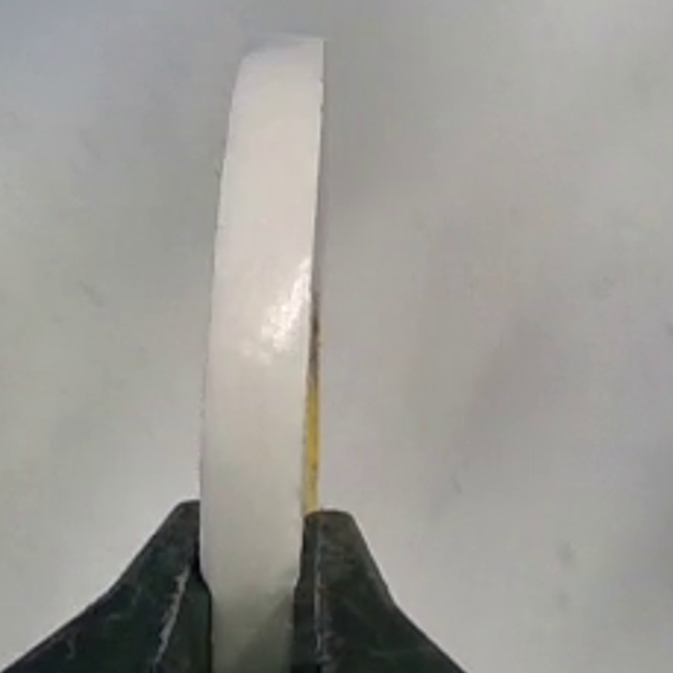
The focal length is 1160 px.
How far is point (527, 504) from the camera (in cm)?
39.2
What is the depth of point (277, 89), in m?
0.12
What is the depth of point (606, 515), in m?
0.41
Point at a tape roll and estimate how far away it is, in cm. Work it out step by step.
Pixel: (263, 318)
Edges: (204, 436), (316, 438)
Size in the image = sqrt((316 - 204)^2 + (438 - 436)^2) = 112 px
Real size: about 1.1 cm
Depth = focal length * real size / size in the image = 1160 * 1.1 / 112 = 11.4 cm
